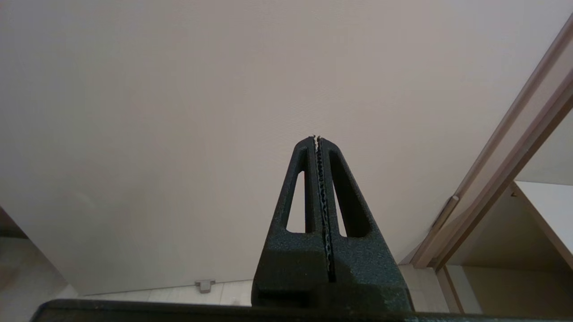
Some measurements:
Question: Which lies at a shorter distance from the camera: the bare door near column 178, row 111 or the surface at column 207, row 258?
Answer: The bare door near column 178, row 111

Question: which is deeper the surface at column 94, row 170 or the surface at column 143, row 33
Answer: The surface at column 94, row 170

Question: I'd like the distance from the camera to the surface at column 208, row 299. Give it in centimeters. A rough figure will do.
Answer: 76 cm

